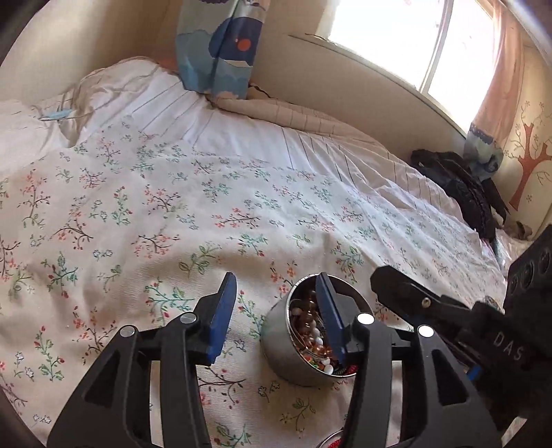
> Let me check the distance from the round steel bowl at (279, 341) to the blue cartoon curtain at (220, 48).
87.6 cm.
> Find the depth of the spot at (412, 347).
6.0 cm.
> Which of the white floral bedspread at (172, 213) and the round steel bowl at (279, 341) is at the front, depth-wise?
The round steel bowl.
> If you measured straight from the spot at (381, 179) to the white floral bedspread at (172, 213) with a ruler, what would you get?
57.7 cm.
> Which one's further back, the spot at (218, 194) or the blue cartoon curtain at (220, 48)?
The blue cartoon curtain at (220, 48).
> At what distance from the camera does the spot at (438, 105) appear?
84.1 cm.
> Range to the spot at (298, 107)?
78.9 cm.
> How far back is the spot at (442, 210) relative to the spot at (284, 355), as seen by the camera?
47.9 cm.
